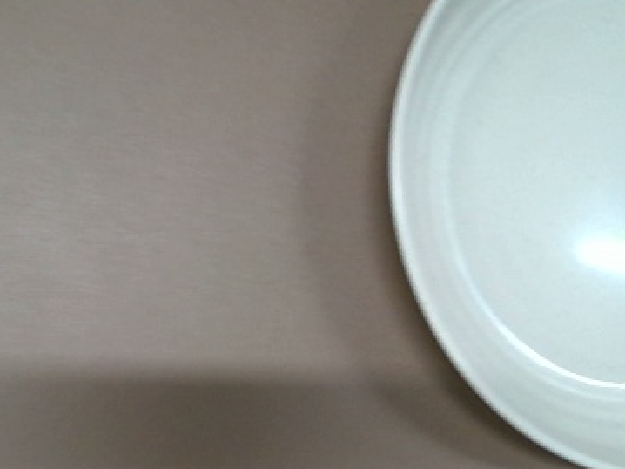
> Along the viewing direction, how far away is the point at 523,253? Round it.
about 0.24 m
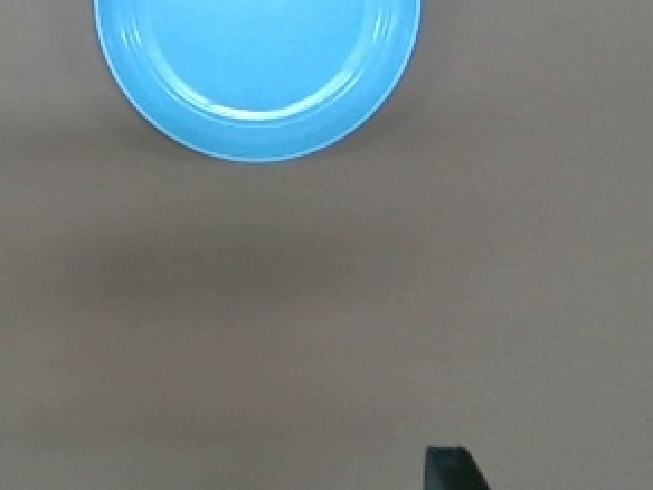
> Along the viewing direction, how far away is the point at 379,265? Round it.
about 0.60 m
